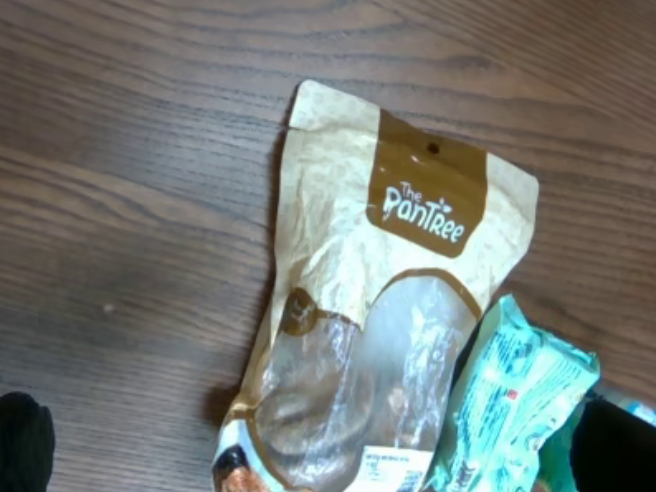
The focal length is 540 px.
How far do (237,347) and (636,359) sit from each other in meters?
0.275

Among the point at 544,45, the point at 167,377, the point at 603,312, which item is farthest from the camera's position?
the point at 603,312

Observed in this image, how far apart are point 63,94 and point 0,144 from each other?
0.034 metres

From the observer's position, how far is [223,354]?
0.901 feet

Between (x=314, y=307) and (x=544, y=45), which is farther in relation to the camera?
(x=544, y=45)

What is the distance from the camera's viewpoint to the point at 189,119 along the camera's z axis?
9.88 inches

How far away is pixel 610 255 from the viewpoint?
35.1 centimetres

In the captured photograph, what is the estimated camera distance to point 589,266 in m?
0.347

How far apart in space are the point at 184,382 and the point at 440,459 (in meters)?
0.150

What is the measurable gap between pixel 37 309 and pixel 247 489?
0.130 m

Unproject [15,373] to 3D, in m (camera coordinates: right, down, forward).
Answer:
(-0.145, 0.060, 0.243)

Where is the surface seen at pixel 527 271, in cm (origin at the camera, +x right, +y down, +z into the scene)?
(12.1, 1.5, 33.1)

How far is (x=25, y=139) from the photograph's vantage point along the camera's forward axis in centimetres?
22.9

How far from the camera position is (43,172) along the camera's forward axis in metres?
0.234

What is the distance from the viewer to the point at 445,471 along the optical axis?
0.305 m

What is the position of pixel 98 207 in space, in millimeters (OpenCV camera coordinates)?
(-107, -18, 244)

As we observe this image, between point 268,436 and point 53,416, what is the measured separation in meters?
0.103

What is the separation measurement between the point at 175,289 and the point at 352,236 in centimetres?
9.0

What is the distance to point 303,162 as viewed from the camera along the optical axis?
0.830ft

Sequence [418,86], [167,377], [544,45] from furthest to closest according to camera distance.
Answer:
[544,45]
[418,86]
[167,377]

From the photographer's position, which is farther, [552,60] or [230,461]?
[552,60]

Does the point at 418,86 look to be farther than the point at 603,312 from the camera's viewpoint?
No

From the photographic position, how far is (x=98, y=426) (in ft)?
0.850
